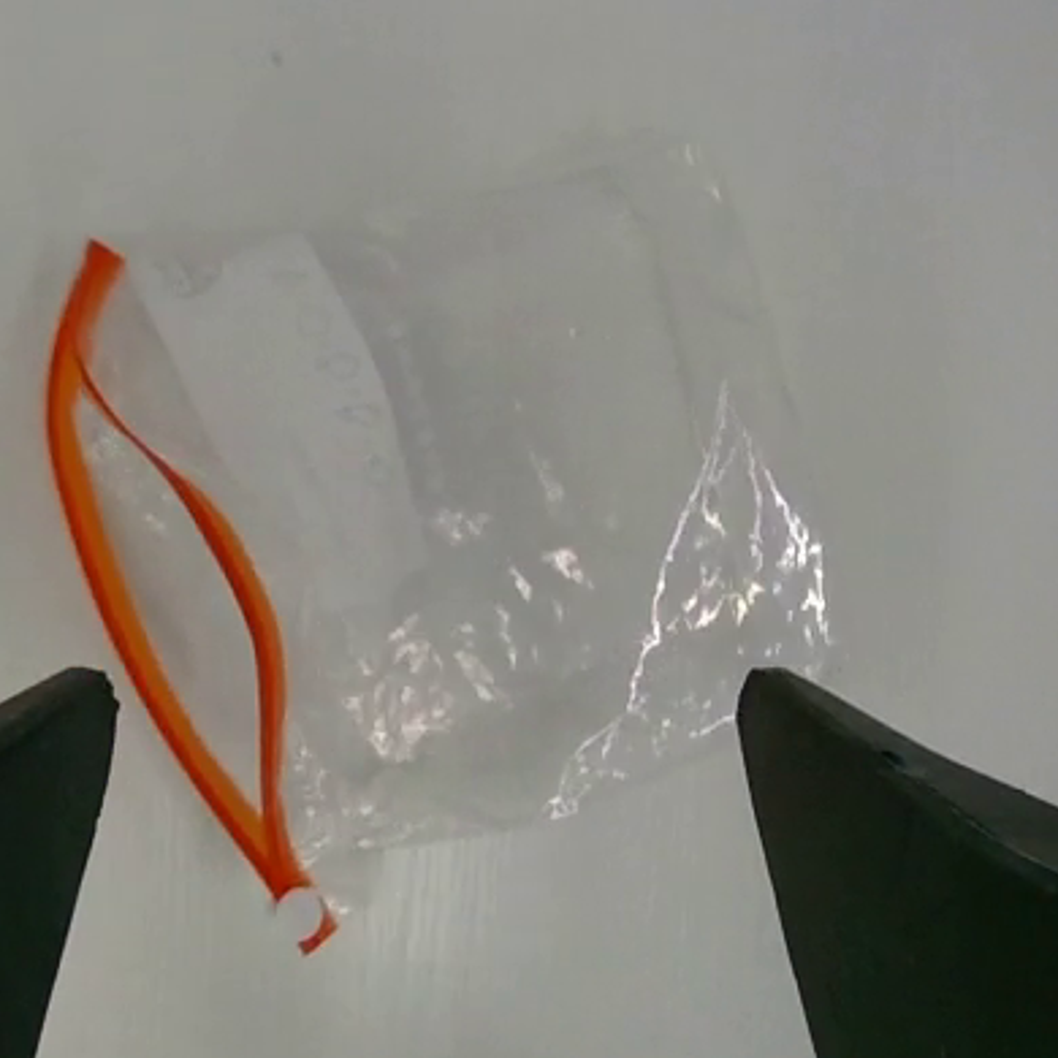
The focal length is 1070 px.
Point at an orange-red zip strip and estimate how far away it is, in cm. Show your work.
Location: (253, 826)
Edge pixels: (60, 318), (306, 888)
Span in the image = sqrt((306 - 60)^2 + (888 - 318)^2) = 621 px
Physical span: about 22.3 cm
Depth = focal length * physical span / span in the image = 1070 * 22.3 / 621 = 38.4 cm
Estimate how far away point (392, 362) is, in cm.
42.2
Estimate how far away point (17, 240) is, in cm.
38.9
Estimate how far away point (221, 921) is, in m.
0.388
